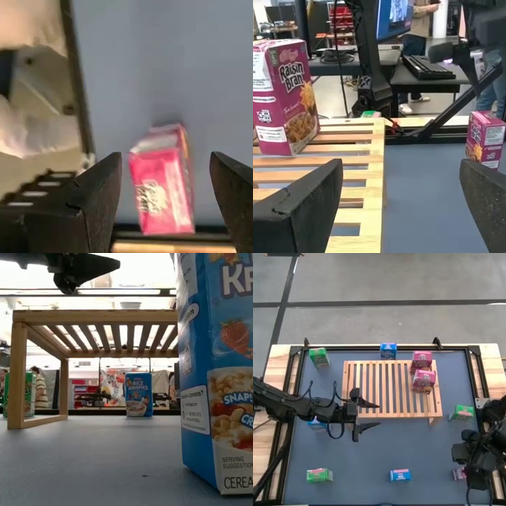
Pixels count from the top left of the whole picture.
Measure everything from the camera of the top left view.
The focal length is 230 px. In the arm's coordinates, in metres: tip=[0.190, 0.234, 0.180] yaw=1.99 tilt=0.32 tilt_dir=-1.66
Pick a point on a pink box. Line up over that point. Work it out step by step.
Pink box: pixel (161, 190)
Where the gripper would land: (199, 111)
Gap right in the image ≈ -0.017 m
Gap up in the image ≈ -0.043 m
Image right, in the arm's axes = (cos(yaw), sin(yaw)) = (cos(1.99), sin(1.99)) = (-0.407, 0.913)
Image up, in the arm's axes = (-sin(yaw), cos(yaw)) = (-0.913, -0.407)
Move = gap right · image right + gap up · image up = -0.017 · (-0.407, 0.913) + (-0.043) · (-0.913, -0.407) = (0.046, 0.002) m
Target = tip + move = (0.190, 0.234) + (0.046, 0.002) = (0.236, 0.236) m
Distance to move = √(0.046² + 0.002²) = 0.046 m
Lined up to begin with (within 0.02 m)? 0.046 ≥ 0.02, so no
